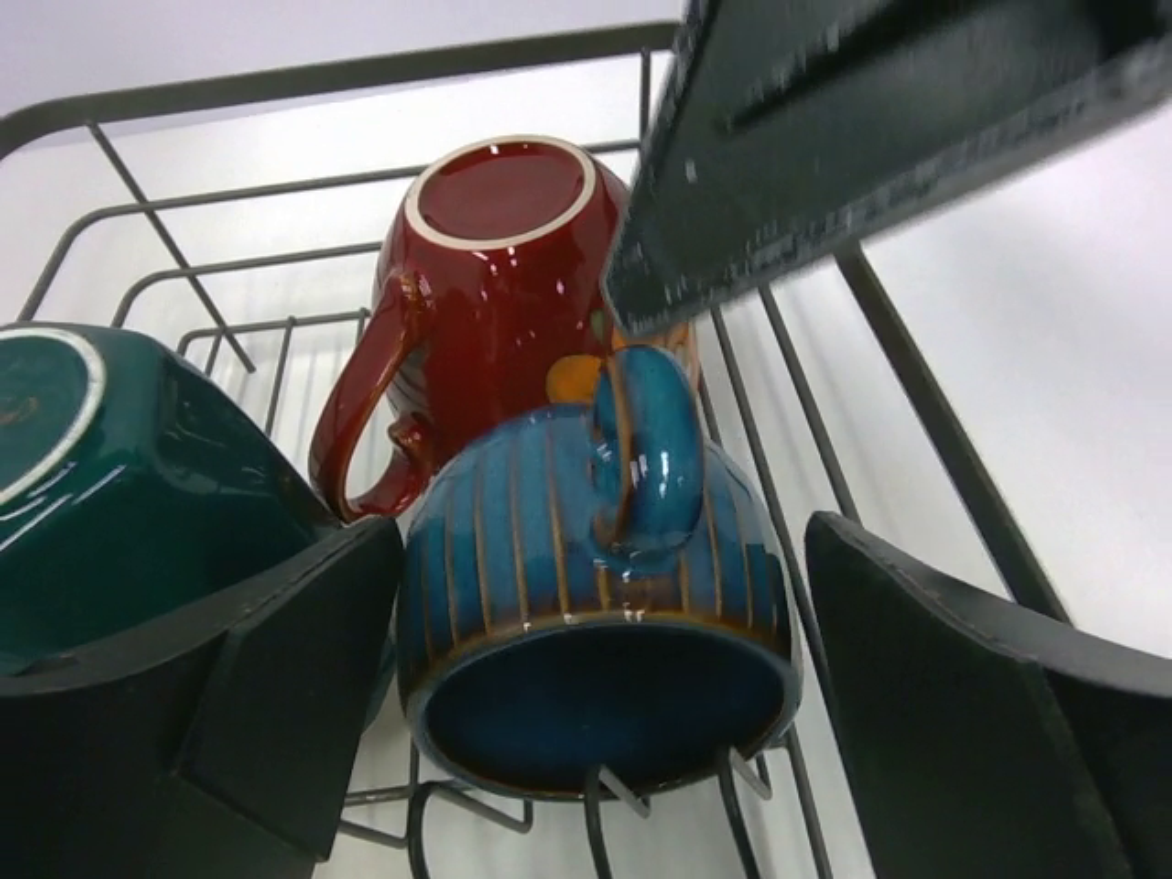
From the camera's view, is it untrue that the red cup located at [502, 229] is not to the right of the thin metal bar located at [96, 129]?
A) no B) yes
B) yes
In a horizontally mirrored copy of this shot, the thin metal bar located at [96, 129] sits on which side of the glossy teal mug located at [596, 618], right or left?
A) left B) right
B) right
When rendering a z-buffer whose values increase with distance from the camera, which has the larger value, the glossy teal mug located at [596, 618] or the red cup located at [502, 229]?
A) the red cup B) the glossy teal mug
A) the red cup
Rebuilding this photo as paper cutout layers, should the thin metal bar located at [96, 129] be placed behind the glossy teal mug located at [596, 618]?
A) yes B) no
A) yes
